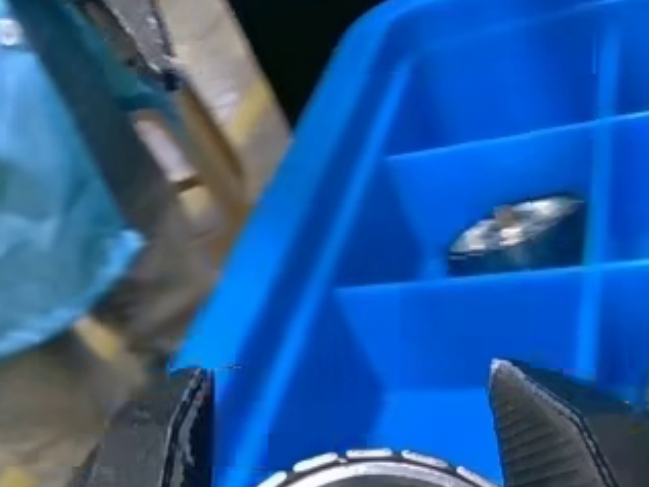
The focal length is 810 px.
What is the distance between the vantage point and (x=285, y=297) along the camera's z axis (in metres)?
0.170

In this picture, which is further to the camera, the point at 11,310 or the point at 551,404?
the point at 11,310

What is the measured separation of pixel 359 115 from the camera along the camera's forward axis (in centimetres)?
21.5

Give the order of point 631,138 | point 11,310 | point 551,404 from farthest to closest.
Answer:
1. point 11,310
2. point 631,138
3. point 551,404

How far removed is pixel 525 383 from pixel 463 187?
4.73 inches

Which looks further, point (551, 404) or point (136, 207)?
point (136, 207)

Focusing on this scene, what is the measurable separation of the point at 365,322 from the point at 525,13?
0.338 feet

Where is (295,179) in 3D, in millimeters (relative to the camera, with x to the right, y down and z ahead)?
(-7, -15, 195)

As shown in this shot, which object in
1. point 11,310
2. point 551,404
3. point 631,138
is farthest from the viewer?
point 11,310

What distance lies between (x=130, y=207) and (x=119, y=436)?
0.789m

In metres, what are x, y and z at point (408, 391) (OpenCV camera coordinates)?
(0.019, 0.034, 0.182)

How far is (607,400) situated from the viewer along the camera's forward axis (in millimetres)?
87

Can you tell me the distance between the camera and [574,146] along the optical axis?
194mm

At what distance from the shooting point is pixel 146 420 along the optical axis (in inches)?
3.12

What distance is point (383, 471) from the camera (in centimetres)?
7.8

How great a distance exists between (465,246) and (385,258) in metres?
0.024

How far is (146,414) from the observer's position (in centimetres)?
8.0

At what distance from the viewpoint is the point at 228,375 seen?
14.8cm

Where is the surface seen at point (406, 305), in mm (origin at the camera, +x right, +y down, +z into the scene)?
(17, 14, 176)

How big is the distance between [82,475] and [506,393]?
5.2 centimetres

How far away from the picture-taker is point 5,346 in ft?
2.381

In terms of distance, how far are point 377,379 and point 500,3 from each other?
0.113 m
